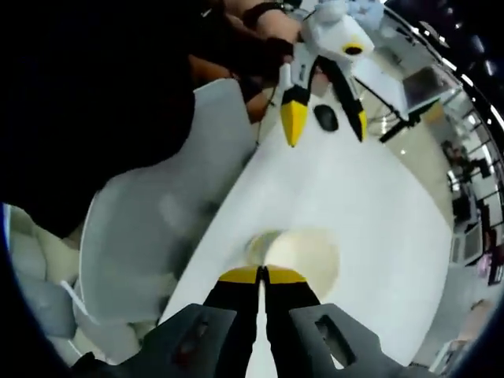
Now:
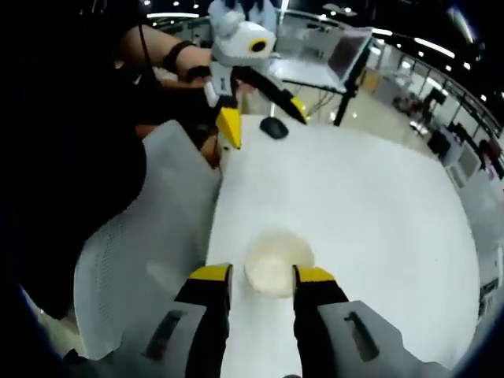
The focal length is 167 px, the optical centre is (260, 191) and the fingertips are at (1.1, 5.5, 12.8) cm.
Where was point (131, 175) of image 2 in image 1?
[174, 132]
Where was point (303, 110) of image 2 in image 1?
[364, 127]
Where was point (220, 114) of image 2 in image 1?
[288, 106]
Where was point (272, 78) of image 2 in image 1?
[350, 82]
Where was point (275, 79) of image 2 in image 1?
[352, 83]
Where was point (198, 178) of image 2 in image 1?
[235, 140]
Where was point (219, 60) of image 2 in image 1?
[306, 42]
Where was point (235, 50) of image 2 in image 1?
[327, 43]
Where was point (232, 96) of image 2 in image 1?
[307, 89]
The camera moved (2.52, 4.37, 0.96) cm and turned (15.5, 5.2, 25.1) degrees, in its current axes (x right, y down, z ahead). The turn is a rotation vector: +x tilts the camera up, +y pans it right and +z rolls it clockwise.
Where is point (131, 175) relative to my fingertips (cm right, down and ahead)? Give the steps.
In image 1: (174, 132)
Lens distortion: significant, but it mostly cancels in the depth
Corrected for the turn = (174, 132) rotated by (-15.5, -5.2, -25.1) degrees = (149, 222)
Shift in y = 222 - 175 = 47 px
Pixels from centre = 222 - 191 = 31 px
Depth = (focal length × move down - pixels from centre × move ahead) / shift = (167 × 4.37 - 31 × 0.96) / 47 = (729.79 - 29.76) / 47 = 700.03 / 47 = 14.9 cm
Right of the camera ≈ -14.7 cm
Down from the camera ≈ -1.8 cm
Offset = (right, down, depth) - fingertips = (-14.7, -1.8, 14.9) - (1.1, 5.5, 12.8) = (-15.8, -7.3, 2.1) cm
Between the fingers? no
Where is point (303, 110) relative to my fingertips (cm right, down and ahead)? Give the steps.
In image 1: (364, 127)
Lens distortion: too large to triangulate
Estimated depth ≈ 24.2 cm
Right of the camera ≈ 7.0 cm
Down from the camera ≈ -13.1 cm
Offset = (right, down, depth) - fingertips = (7.0, -13.1, 24.2) - (1.1, 5.5, 12.8) = (5.9, -18.6, 11.4) cm
Between the fingers? no
